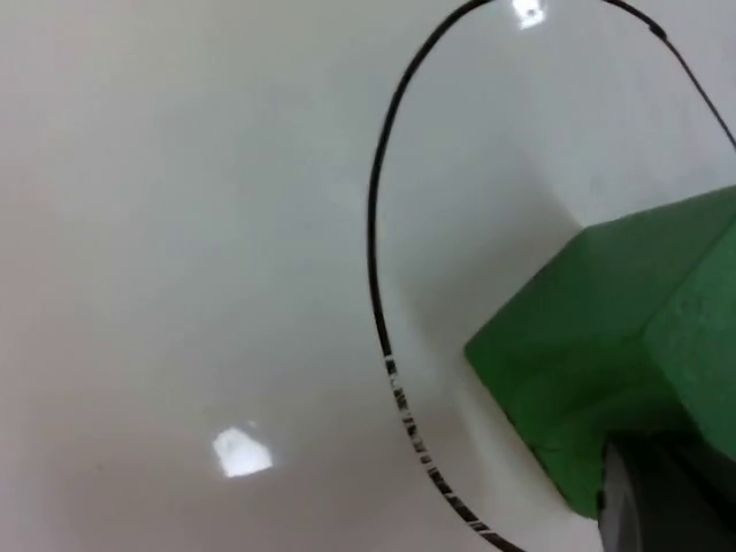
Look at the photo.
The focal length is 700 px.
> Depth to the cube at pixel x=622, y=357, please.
11.9 cm
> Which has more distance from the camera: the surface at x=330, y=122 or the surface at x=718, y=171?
the surface at x=718, y=171
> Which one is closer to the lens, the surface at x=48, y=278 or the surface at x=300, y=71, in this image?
the surface at x=48, y=278
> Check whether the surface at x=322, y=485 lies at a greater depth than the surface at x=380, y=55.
no
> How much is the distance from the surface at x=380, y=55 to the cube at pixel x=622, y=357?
9.0 cm
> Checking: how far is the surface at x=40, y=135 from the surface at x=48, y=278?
2.7 cm
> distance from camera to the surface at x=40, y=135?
13.0 cm
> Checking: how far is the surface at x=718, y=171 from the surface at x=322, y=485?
15.1 cm
